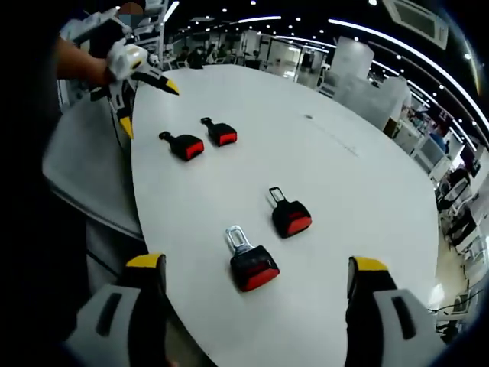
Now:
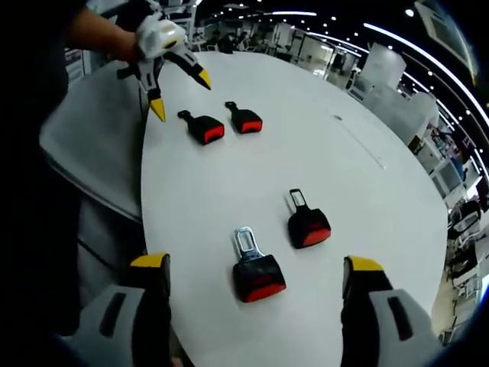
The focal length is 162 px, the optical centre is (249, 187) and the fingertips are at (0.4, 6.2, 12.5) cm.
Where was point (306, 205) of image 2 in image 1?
[285, 199]
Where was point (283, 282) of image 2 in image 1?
[276, 268]
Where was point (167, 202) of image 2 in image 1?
[162, 215]
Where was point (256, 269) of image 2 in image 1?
[250, 260]
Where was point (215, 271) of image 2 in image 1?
[213, 267]
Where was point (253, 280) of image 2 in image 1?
[248, 270]
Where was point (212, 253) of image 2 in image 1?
[208, 252]
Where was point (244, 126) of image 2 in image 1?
[221, 139]
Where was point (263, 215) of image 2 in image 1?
[248, 213]
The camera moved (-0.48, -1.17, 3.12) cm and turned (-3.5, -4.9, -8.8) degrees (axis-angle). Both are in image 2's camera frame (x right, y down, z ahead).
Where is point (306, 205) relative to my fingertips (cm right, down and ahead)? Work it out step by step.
Match in image 1: (285, 199)
Lens distortion: small
Without the rotation = (285, 199) rotated by (3.5, 4.9, 8.8) degrees = (298, 196)
Shift in y = 196 - 205 = -9 px, too small to triangulate
Depth by eye ≈ 23.0 cm
Right of the camera ≈ 8.5 cm
Down from the camera ≈ 2.6 cm
From the fingertips = (right, down, depth) - fingertips = (8.5, 2.6, 23.0) - (0.4, 6.2, 12.5) = (8.1, -3.6, 10.5) cm
Between the fingers? no
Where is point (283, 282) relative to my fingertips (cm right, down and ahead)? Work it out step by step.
Match in image 1: (276, 268)
Lens distortion: too large to triangulate
Depth by eye ≈ 15.0 cm
Right of the camera ≈ 3.6 cm
Down from the camera ≈ 10.2 cm
From the fingertips = (right, down, depth) - fingertips = (3.6, 10.2, 15.0) - (0.4, 6.2, 12.5) = (3.2, 4.0, 2.5) cm
Between the fingers? no
